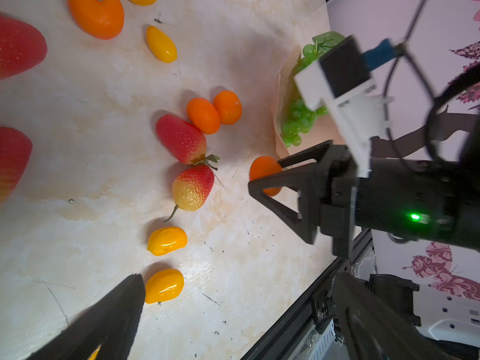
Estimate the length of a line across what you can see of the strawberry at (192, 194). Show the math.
Actual size ~ 3.7 cm
Opposite edges: (172, 190), (206, 198)
Apparent size = sqrt((206 - 172)**2 + (198 - 190)**2) = 35 px
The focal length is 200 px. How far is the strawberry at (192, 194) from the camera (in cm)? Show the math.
Distance = focal length * actual size / apparent size = 200 * 3.7 / 35 = 21.1 cm
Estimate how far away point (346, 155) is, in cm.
17.4
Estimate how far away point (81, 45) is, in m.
0.181
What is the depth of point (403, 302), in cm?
33.7
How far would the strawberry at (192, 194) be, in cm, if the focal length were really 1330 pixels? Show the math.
Distance = focal length * actual size / apparent size = 1330 * 3.7 / 35 = 140.6 cm
